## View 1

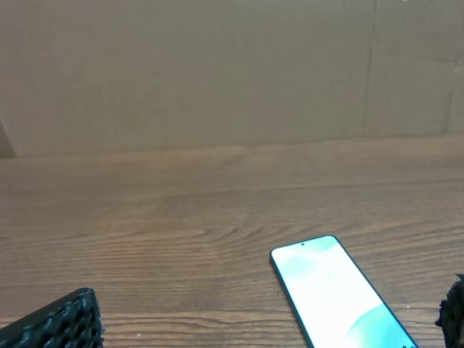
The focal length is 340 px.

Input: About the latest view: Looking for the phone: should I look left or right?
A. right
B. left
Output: A
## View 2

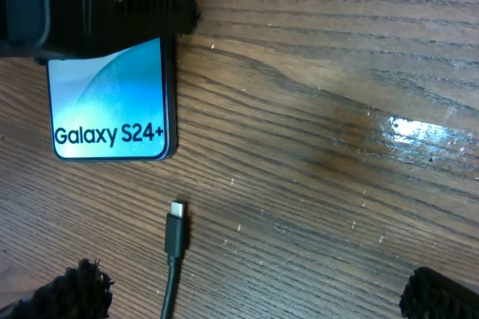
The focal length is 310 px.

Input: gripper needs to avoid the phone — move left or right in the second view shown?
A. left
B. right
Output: B
